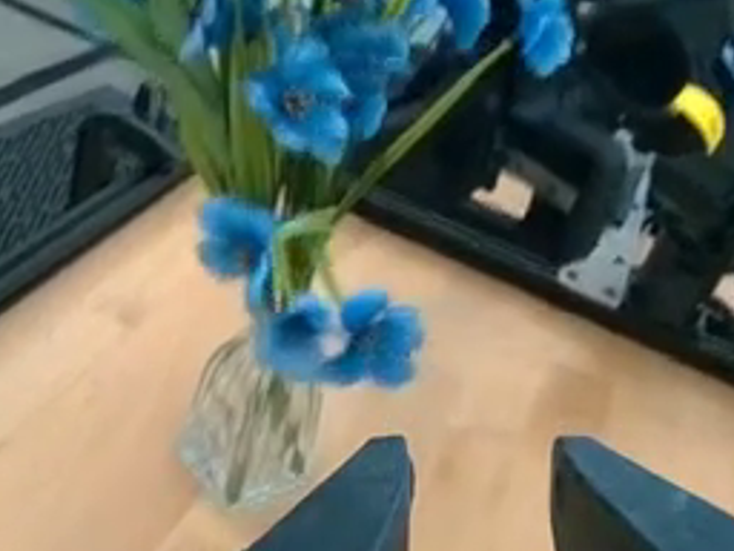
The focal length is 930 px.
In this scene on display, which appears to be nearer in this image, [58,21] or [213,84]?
[213,84]

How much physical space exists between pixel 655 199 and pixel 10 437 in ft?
1.484

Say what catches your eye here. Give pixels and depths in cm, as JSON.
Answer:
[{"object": "vase", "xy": [250, 417], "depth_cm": 46.4}]

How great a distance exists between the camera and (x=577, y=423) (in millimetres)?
614

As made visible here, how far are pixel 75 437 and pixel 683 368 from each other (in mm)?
454

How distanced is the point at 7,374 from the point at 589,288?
43.1 centimetres

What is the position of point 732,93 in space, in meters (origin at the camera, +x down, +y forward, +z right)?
(-0.103, 0.526, 0.207)

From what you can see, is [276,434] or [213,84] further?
[276,434]

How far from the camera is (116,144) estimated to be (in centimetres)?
69.9

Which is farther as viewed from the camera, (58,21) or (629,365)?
(58,21)

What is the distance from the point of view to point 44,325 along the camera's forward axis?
0.553 metres

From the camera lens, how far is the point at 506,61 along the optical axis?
410 millimetres

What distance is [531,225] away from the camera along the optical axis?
0.432 meters

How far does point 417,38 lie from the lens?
12.74 inches

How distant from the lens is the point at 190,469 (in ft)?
1.609

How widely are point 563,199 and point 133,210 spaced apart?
0.359 metres

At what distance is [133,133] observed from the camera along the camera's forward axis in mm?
694

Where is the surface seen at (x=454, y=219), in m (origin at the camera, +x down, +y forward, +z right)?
(-0.045, 0.763, 0.072)
